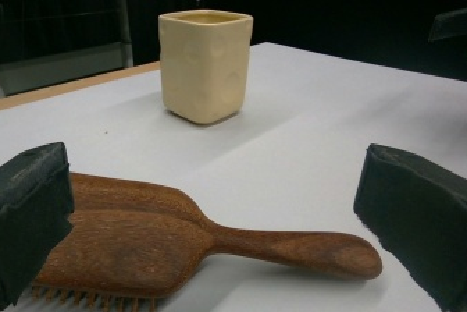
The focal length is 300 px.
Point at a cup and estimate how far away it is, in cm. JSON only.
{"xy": [205, 36], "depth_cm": 29.0}
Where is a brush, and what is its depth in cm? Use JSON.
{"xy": [138, 243], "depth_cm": 15.9}
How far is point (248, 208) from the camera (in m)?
0.241
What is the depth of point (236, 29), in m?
0.305
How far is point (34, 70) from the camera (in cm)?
156.7
